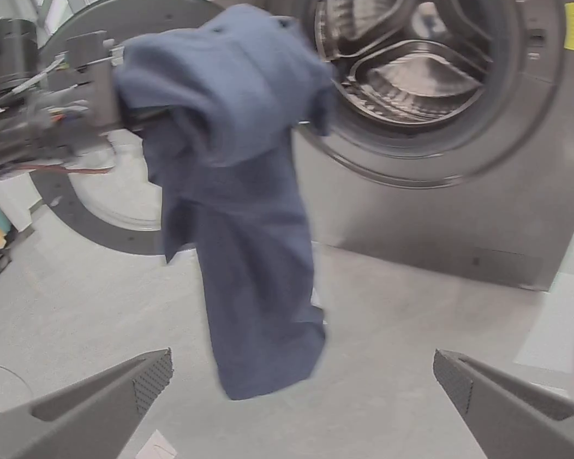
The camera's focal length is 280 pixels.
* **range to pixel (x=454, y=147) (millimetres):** 364
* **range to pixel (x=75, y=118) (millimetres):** 170
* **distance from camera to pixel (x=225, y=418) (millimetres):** 501
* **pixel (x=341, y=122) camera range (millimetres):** 467
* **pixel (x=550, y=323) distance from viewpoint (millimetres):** 389
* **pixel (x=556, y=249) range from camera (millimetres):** 352
